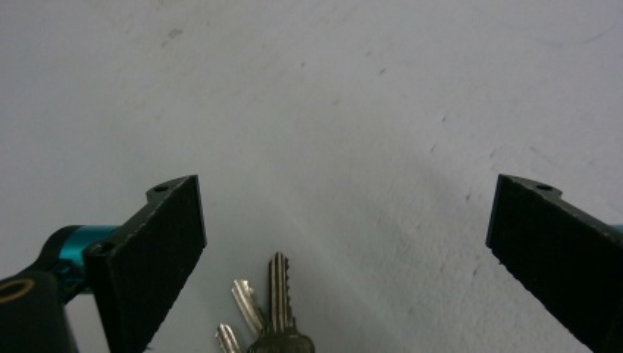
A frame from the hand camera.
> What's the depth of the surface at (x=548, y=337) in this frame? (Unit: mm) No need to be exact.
about 127 millimetres
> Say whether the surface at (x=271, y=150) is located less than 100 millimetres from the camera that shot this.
no
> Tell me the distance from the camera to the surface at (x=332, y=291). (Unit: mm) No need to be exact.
about 137 millimetres
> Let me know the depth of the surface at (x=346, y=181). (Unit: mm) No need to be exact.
about 156 millimetres
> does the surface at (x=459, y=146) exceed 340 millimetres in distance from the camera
no
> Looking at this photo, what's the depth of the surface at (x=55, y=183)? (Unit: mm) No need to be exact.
about 162 millimetres
